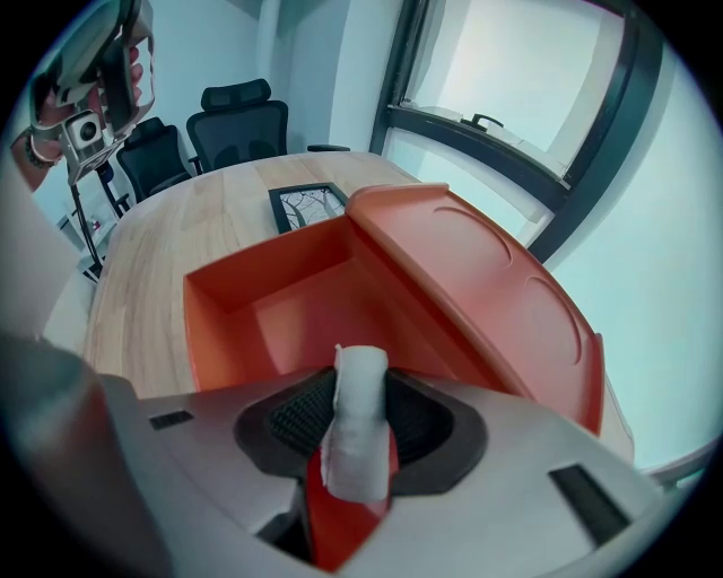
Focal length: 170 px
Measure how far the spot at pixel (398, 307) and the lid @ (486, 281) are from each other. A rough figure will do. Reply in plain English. The spot at pixel (398, 307) and the lid @ (486, 281) sit about 7 centimetres from each other.
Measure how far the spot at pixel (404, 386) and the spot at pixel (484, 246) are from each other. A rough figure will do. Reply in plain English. The spot at pixel (404, 386) and the spot at pixel (484, 246) sit about 13 centimetres from each other.
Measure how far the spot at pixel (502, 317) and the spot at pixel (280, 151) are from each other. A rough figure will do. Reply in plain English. The spot at pixel (502, 317) and the spot at pixel (280, 151) sit about 108 centimetres from each other.
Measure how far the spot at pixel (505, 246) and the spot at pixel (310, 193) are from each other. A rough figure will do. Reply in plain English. The spot at pixel (505, 246) and the spot at pixel (310, 193) sit about 27 centimetres from each other.
